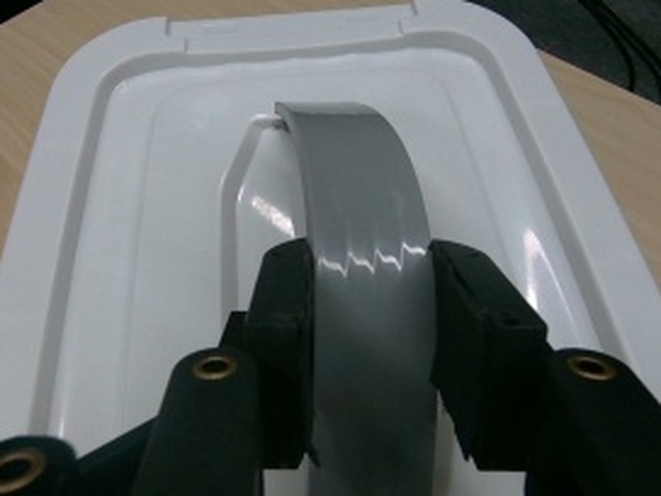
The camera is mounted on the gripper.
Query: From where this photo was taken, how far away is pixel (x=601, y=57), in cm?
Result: about 135.2 centimeters
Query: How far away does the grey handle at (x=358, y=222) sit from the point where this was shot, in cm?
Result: about 12.3 centimeters
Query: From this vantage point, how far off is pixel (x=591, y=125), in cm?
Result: about 34.8 centimeters
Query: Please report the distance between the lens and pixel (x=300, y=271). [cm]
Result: about 9.6 centimeters
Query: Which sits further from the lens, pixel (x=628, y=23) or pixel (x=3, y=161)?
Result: pixel (x=628, y=23)
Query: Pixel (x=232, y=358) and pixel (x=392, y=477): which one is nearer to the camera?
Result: pixel (x=232, y=358)
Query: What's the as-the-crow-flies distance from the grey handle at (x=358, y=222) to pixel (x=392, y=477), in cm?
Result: about 5.7 centimeters
